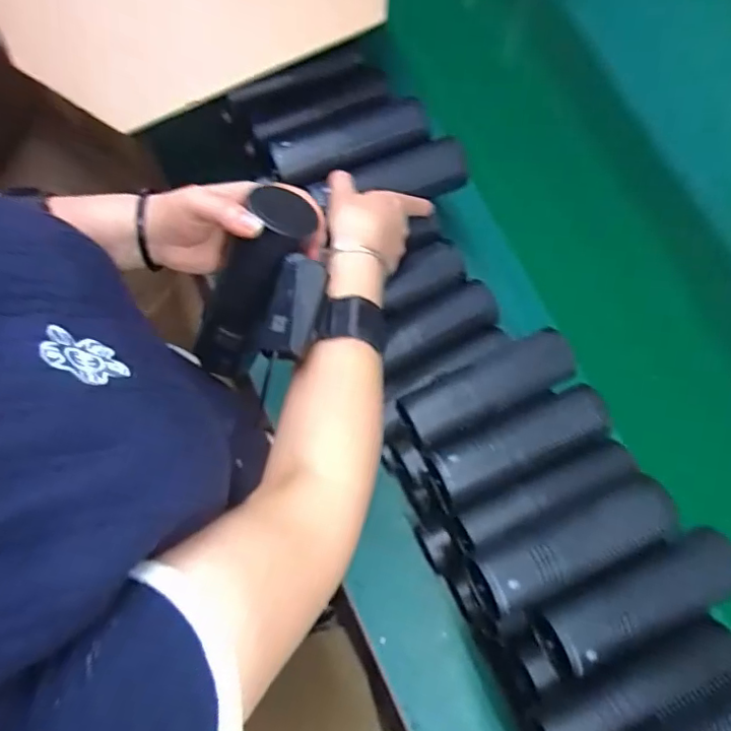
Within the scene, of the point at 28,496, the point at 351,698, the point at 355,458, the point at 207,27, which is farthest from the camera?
the point at 351,698

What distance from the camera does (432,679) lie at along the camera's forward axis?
0.588 meters

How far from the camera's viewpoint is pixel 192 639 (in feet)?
0.702

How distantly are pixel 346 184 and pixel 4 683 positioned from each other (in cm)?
43.9

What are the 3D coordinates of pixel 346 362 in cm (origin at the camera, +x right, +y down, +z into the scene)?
(-1.3, -0.2, 39.3)

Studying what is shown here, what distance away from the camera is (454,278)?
1.967ft

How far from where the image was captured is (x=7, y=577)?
176 millimetres

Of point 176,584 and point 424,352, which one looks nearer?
point 176,584

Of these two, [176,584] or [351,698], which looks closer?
[176,584]

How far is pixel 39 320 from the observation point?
0.256 m

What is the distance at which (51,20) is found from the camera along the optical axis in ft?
2.131

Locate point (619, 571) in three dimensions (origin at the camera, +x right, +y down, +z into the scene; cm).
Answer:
(19.3, 15.6, 44.0)

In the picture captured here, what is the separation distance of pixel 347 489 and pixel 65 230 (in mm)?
207

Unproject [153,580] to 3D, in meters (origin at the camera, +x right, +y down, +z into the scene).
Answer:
(-0.083, 0.084, 0.227)

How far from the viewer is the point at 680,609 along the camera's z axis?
44.3cm

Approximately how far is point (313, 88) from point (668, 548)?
1.903 ft

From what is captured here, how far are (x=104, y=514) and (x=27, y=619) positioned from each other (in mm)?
44

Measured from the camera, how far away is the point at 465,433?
509 millimetres

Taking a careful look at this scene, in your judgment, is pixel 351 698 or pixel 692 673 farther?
pixel 351 698

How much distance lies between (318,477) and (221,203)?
0.634ft

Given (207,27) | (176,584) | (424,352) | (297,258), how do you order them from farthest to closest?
(207,27) → (424,352) → (297,258) → (176,584)

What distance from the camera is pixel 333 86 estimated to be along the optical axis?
0.656m

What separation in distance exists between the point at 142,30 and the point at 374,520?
60.5cm
